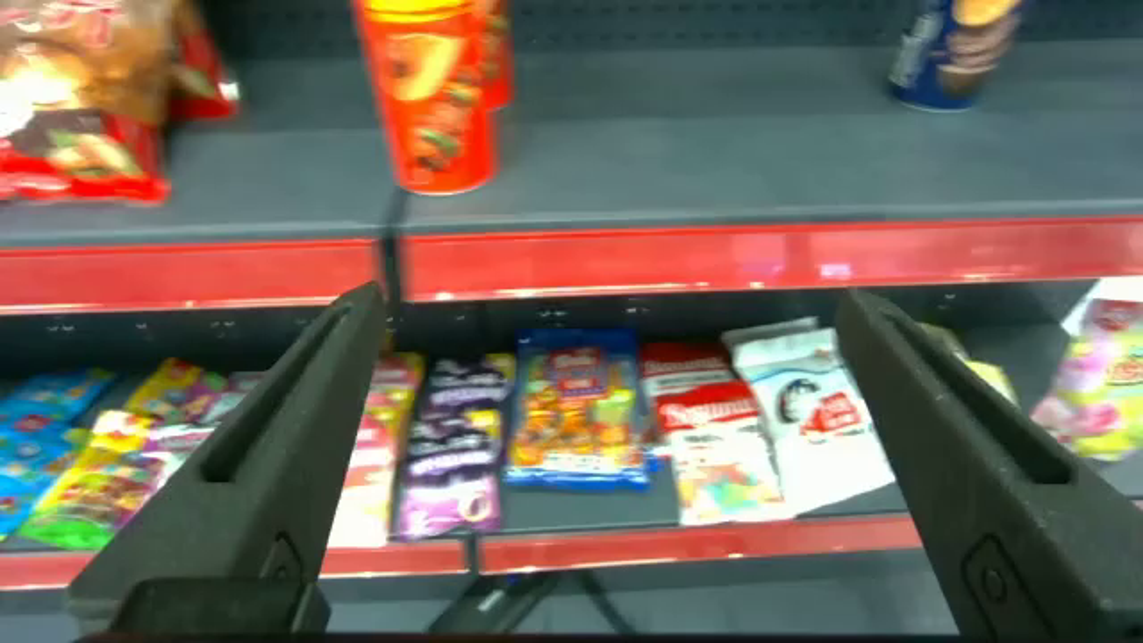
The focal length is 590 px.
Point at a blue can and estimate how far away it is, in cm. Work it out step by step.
Location: (958, 38)
Edges: (905, 32), (995, 62)
Size in pixels = √((995 − 905)² + (62 − 32)²) = 95 px
Actual size ≈ 7.0 cm
Depth = focal length × actual size / size in pixels = 590 × 7.0 / 95 = 43.5 cm
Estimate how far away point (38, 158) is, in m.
0.380
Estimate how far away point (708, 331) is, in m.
0.845
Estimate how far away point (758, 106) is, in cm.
47.7
